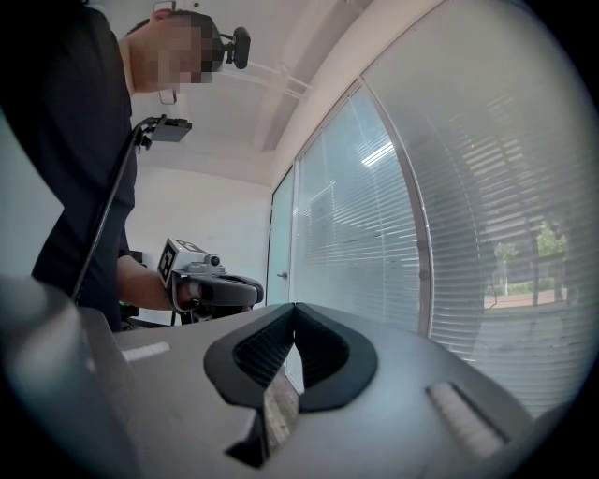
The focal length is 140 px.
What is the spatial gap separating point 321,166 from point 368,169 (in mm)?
484

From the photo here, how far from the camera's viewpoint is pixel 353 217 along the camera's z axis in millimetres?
695

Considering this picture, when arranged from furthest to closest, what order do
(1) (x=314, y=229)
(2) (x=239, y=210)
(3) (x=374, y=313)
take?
1. (2) (x=239, y=210)
2. (1) (x=314, y=229)
3. (3) (x=374, y=313)

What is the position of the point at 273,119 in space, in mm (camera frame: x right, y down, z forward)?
(-375, -1884, 1941)

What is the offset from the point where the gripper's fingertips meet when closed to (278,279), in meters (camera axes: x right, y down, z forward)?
(-0.198, 0.460, 1.438)

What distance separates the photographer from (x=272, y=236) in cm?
194.2

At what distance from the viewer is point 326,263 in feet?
2.776

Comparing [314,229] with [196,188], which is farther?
[196,188]

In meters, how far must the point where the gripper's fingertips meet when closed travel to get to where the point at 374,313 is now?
0.583

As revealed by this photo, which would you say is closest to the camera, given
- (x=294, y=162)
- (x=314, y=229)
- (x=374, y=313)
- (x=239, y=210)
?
(x=374, y=313)

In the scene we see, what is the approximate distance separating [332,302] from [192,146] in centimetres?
309.8

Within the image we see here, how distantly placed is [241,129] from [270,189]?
1.229m

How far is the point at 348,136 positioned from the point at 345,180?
1.020 feet

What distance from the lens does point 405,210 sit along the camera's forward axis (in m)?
0.443

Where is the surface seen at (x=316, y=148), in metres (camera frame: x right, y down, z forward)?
(0.178, -0.757, 1.135)

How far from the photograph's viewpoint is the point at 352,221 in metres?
0.699

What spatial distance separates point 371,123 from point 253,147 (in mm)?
2441

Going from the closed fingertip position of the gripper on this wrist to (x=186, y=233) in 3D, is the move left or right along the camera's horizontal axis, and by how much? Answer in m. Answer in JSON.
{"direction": "left", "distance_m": 1.523}

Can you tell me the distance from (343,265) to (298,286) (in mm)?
536

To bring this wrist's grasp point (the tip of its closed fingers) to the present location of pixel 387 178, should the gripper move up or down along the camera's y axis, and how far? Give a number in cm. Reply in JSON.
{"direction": "up", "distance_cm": 29.0}

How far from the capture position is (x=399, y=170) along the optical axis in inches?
18.38

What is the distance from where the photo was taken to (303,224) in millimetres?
1179

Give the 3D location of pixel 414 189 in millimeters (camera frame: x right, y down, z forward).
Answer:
(412, -156, 401)

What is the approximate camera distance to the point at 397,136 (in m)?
0.460

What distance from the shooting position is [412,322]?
1.152 ft

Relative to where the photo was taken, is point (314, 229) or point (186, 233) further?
point (186, 233)

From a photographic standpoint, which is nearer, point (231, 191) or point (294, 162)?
point (294, 162)
